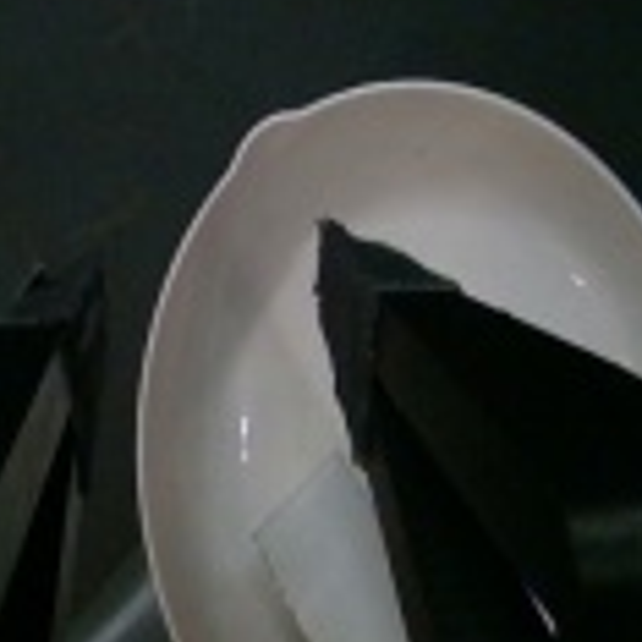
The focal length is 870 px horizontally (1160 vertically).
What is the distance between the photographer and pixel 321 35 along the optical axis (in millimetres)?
220

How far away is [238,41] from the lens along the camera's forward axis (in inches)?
8.69

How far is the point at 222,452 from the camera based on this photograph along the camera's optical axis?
0.200 meters

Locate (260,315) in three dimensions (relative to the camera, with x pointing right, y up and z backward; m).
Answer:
(-0.014, 0.001, -0.205)

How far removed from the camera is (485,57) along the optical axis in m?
0.217

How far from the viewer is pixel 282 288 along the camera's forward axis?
206 mm

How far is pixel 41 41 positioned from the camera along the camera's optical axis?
22.4cm

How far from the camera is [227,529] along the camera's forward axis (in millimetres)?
197

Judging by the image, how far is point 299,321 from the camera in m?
0.206

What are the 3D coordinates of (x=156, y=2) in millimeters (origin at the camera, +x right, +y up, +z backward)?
(-44, 64, -223)

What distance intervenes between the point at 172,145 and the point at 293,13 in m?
0.041

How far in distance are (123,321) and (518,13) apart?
113 mm

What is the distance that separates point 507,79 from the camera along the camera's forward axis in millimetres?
216

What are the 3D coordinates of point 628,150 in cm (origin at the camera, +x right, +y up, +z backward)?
(7.1, 3.0, -21.3)
